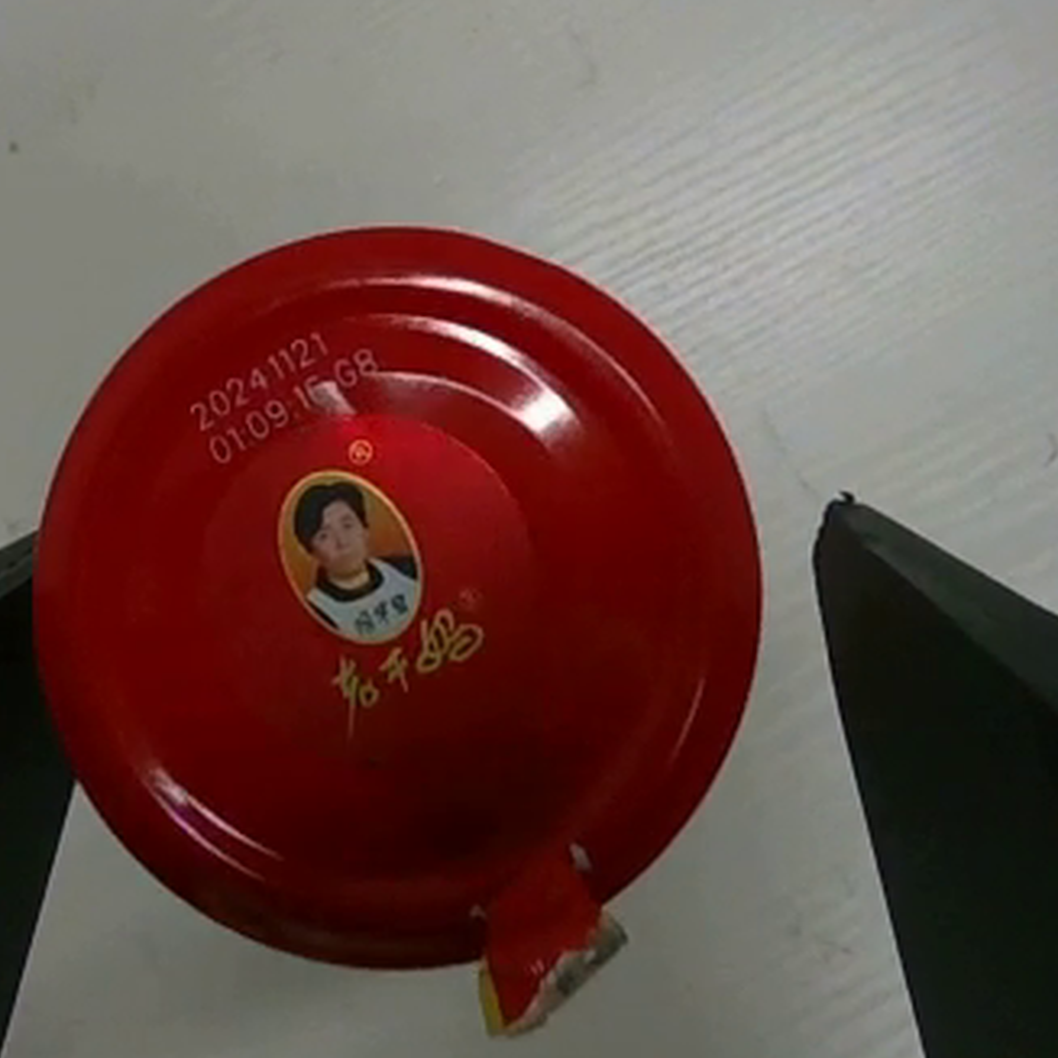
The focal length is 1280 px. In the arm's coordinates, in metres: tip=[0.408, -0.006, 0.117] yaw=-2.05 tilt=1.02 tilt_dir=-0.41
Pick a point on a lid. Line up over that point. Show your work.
Lid: at (438, 532)
Where the gripper would land: (460, 544)
Gap right in the image ~ 0.004 m
Gap up in the image ~ 0.000 m
Image right, in the arm's axes = (cos(yaw), sin(yaw)) = (cos(-2.05), sin(-2.05)) = (-0.461, -0.887)
Image up, in the arm's axes = (-sin(yaw), cos(yaw)) = (0.887, -0.461)
Move = gap right * image right + gap up * image up = 0.004 * (-0.461, -0.887) + 0.000 * (0.887, -0.461) = (-0.002, -0.004) m
New position = tip + move = (0.408, -0.006) + (-0.002, -0.004) = (0.406, -0.010) m
Distance to move = sqrt((-0.002)**2 + (-0.004)**2) = 0.004 m
Lined up to begin with (within 0.02 m)? 0.004 < 0.02, so yes
